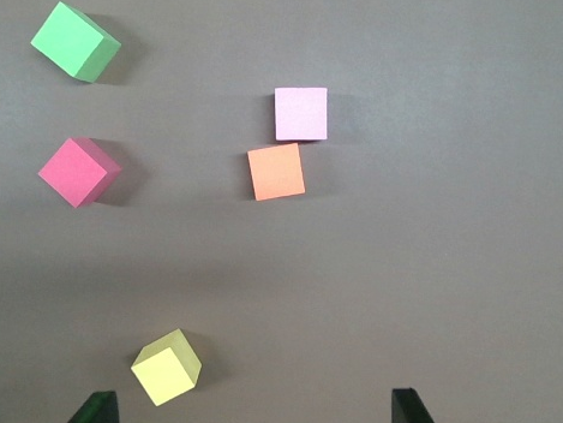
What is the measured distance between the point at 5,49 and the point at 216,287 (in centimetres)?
40.5

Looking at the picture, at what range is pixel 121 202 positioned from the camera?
61.9cm

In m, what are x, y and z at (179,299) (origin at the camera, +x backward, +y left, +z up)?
(-0.639, 0.141, -0.122)

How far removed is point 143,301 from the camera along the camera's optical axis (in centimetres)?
63.9

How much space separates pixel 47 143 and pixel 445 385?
641mm

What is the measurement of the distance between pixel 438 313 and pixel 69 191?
1.669ft

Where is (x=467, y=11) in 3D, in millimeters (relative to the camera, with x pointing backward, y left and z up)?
(-581, -232, 249)

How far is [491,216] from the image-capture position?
0.62 metres

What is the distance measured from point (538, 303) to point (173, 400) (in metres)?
0.54

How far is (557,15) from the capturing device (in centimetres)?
58.1

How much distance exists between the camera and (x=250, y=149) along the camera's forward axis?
609 mm

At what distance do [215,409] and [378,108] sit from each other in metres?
0.48

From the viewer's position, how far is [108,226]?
624 millimetres

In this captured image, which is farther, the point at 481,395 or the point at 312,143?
the point at 481,395

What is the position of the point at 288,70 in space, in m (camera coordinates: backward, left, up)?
(-0.594, -0.009, 0.178)

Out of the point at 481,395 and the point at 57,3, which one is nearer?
the point at 57,3

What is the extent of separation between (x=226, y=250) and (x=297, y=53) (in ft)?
0.89

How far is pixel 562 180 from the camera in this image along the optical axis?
0.61 metres

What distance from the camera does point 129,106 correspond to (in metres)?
0.60

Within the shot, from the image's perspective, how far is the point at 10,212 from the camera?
62.1 cm

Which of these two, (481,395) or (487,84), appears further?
(481,395)
